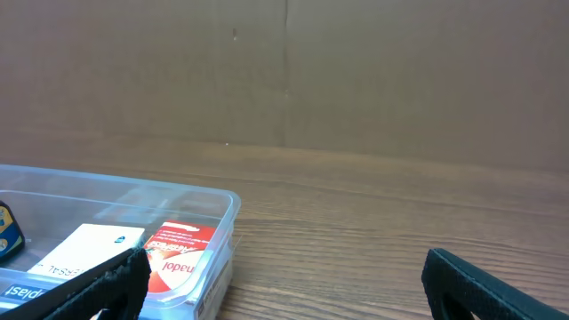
For the fingers to line up with the container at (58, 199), the hand should shift 26.4 cm left.
Measured along the approach axis, the fingertips are short of the container by 21.2 cm.
